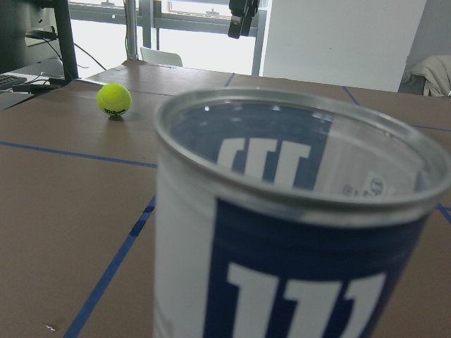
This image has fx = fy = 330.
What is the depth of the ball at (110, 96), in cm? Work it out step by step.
True span ≈ 6.5 cm
Opposite edges: (102, 87), (125, 111)
Span in the image = sqrt((125 - 102)^2 + (111 - 87)^2) = 33 px
Depth = focal length * true span / span in the image = 330 * 6.5 / 33 = 65.0 cm
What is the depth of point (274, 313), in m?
0.148
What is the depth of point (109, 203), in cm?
41.3
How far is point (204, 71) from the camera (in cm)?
117.0
